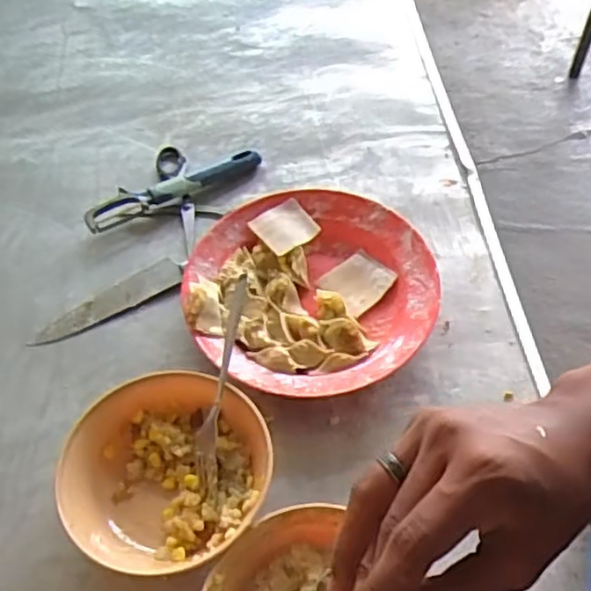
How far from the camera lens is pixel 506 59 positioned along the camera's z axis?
1.844 m

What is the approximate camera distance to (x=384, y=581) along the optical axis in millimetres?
270

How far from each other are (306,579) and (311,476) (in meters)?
0.079

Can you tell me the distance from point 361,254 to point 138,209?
21.7 centimetres

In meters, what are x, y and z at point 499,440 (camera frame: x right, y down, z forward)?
(0.087, 0.062, 0.292)

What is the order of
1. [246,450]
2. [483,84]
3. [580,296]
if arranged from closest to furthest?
[246,450] → [580,296] → [483,84]

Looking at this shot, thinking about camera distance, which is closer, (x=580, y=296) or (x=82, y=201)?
(x=82, y=201)

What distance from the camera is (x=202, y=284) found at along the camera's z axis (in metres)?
0.570

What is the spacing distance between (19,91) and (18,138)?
66 millimetres

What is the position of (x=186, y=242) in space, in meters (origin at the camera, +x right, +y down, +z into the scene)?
(-0.104, -0.051, 0.645)

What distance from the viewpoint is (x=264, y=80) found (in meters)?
0.759

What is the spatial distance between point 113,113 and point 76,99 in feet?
0.149

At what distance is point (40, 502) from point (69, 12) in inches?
23.36

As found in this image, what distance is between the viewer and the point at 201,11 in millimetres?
814

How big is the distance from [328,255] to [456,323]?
0.133 m

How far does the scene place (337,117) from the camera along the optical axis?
72.9cm

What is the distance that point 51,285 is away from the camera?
0.618m

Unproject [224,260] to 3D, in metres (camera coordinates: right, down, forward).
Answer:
(-0.063, -0.031, 0.608)

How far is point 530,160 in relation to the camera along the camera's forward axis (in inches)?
65.10

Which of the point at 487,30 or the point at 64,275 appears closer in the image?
the point at 64,275

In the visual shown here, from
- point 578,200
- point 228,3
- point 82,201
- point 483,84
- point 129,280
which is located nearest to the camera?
point 129,280

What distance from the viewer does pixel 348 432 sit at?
20.86 inches

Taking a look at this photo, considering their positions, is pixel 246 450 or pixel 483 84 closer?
pixel 246 450
